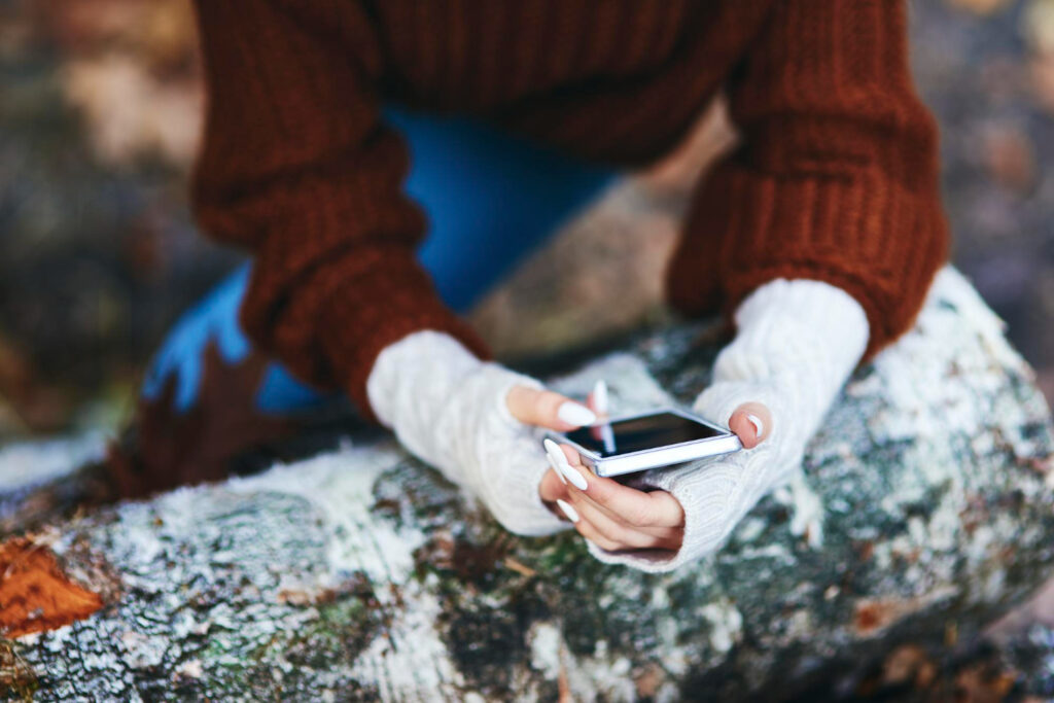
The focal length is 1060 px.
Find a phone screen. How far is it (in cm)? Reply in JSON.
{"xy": [641, 433], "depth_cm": 63.2}
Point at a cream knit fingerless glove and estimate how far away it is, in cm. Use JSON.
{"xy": [773, 377], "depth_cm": 67.6}
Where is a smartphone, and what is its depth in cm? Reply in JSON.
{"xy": [648, 442], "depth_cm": 61.1}
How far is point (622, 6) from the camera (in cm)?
79.1
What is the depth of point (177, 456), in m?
0.950
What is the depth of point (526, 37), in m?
0.808
